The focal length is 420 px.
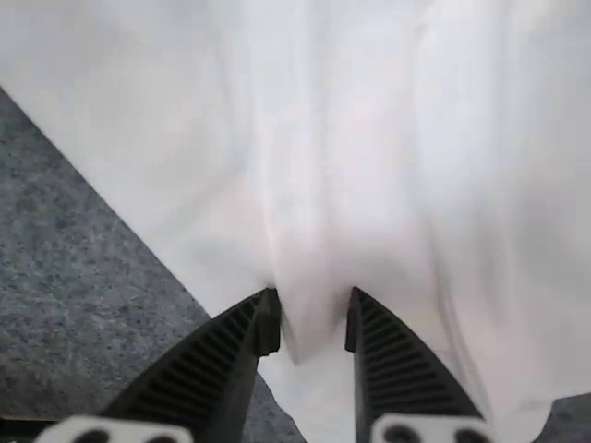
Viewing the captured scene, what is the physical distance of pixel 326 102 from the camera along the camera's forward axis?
11.7cm

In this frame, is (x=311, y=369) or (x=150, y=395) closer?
(x=150, y=395)

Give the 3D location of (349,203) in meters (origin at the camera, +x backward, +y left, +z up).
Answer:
(-0.125, -0.014, 0.006)

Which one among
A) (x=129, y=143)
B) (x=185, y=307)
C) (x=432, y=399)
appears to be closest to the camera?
(x=432, y=399)

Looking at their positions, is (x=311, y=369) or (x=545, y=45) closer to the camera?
(x=545, y=45)

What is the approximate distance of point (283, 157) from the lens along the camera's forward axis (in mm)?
120

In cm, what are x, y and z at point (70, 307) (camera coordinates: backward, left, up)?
(-14.3, 8.0, -2.9)

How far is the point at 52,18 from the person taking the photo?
97 millimetres

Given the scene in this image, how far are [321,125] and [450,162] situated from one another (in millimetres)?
38

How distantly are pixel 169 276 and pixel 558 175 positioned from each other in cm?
11.8

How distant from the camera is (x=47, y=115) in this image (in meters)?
0.11

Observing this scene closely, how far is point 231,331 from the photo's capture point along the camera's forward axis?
10.6 cm

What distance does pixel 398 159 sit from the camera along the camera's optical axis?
124mm

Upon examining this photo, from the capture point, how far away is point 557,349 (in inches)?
5.56

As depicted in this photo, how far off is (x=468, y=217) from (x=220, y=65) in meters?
0.08

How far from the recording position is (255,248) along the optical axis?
0.437 ft

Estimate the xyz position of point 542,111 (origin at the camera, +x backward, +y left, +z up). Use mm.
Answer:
(-106, -60, 28)

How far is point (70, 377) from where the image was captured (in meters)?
0.16

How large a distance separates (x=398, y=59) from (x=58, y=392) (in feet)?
0.57

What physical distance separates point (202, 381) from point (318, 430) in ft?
0.30

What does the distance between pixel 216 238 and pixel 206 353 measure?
43 millimetres

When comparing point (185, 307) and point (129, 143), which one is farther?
point (185, 307)

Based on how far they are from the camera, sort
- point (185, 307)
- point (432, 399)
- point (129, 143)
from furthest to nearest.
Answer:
point (185, 307) → point (129, 143) → point (432, 399)
